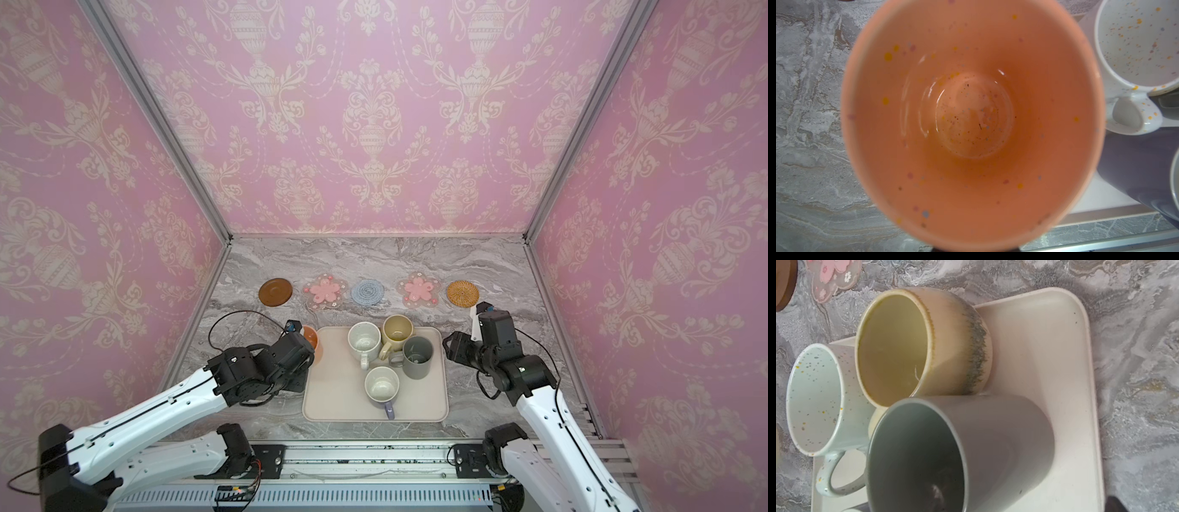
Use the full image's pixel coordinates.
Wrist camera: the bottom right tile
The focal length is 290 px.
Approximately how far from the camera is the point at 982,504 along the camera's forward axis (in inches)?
6.29

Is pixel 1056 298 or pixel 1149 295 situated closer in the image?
pixel 1149 295

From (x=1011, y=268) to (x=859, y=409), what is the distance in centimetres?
17.7

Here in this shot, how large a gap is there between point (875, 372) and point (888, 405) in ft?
0.119

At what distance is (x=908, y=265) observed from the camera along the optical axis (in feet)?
1.167

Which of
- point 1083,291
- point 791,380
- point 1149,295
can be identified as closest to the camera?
point 1149,295

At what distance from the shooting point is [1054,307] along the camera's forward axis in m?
0.236

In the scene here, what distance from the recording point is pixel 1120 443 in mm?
208

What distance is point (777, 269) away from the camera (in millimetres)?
542

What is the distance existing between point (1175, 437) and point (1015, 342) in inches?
5.68

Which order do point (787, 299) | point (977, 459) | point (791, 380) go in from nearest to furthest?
point (977, 459) < point (791, 380) < point (787, 299)

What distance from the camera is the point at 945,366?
208mm

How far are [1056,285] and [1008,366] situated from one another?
8.1 cm

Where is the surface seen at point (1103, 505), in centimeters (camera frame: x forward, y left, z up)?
(20.8, -9.2, -8.1)

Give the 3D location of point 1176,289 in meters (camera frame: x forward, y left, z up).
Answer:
(0.182, -0.144, 0.065)

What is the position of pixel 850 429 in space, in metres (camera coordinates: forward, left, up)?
(0.259, 0.100, -0.031)

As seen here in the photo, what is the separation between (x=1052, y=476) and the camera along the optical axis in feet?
0.784

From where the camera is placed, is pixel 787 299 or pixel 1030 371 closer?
pixel 1030 371

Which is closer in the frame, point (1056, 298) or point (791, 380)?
point (1056, 298)

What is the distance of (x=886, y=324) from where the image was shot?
0.823 feet

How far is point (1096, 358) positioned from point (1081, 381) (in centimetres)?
2.1

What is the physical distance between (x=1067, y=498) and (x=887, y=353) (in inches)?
7.38

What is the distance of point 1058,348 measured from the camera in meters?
0.235
